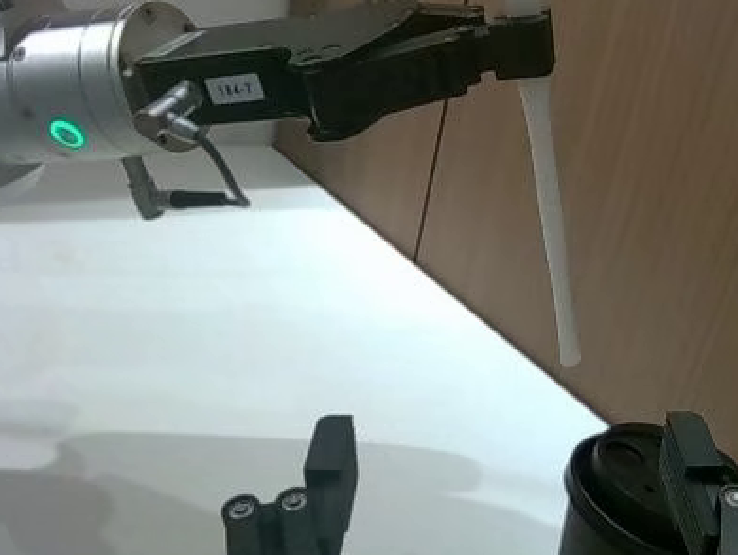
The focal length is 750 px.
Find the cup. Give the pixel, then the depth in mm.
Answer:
(615, 474), 329 mm

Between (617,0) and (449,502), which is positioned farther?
(617,0)

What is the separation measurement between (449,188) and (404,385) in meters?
0.227

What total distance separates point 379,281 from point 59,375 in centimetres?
30.3

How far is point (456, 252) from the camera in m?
0.712

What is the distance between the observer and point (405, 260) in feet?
2.562

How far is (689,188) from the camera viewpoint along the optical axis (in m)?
0.472

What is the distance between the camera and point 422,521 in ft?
1.437

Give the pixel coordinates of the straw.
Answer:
[549, 197]

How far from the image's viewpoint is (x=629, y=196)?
1.700ft

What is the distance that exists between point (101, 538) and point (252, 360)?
0.625ft

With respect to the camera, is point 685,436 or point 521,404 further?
point 521,404

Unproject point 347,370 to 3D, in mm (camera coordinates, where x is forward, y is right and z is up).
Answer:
(575, -15, -71)

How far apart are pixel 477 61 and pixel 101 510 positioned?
32.4 cm

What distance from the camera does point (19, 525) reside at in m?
0.407

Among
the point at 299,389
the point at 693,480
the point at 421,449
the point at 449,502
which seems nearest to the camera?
the point at 693,480

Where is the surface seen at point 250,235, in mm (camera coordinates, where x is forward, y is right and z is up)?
(788, -120, 43)

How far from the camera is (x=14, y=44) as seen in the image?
290mm

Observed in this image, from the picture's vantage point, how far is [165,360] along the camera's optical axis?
557 millimetres
